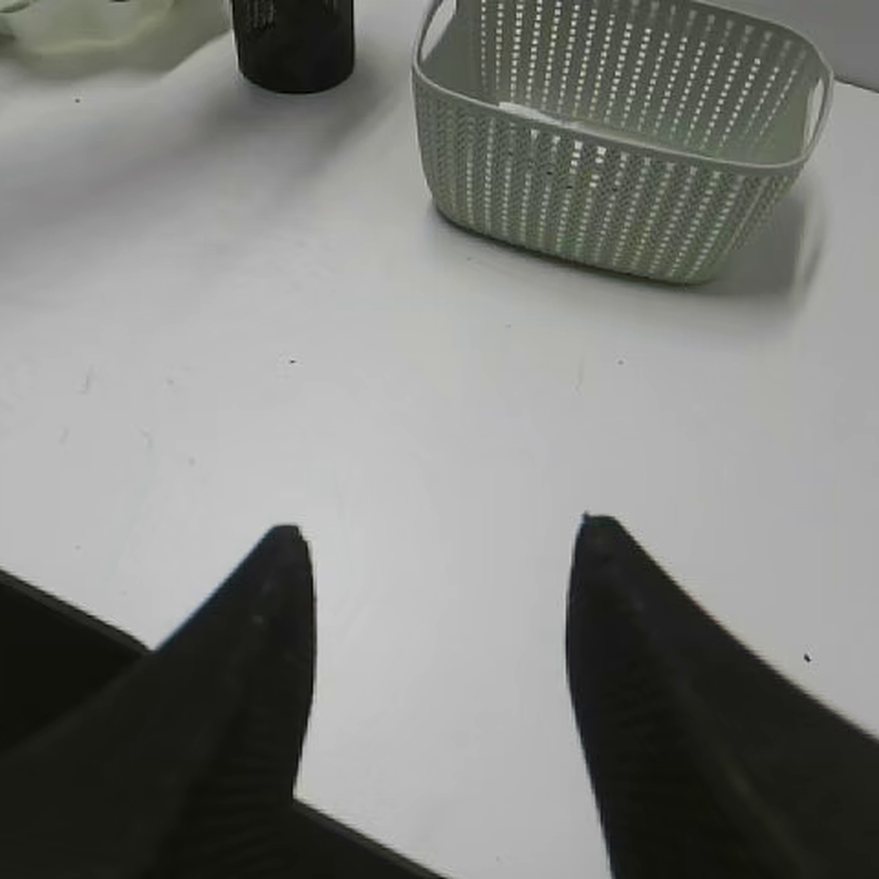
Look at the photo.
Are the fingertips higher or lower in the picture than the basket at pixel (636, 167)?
Lower
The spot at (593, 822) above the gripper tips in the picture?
No
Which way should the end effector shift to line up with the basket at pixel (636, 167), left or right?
Right
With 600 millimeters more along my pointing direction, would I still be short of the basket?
No
